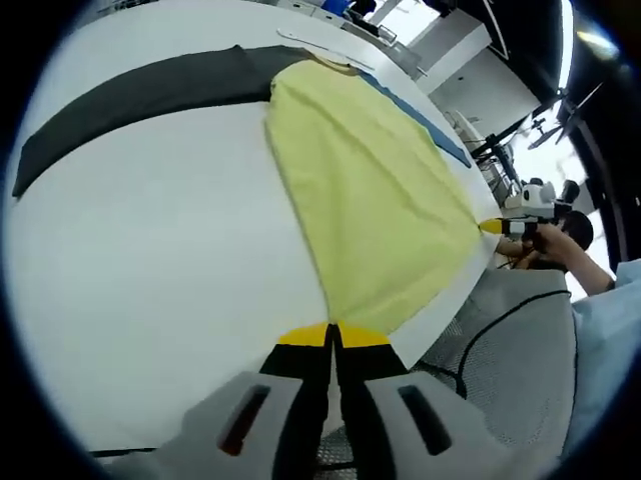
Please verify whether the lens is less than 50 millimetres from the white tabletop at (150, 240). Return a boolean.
false

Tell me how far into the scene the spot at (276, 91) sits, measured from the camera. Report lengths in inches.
7.1

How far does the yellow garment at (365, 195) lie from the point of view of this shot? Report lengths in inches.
7.4

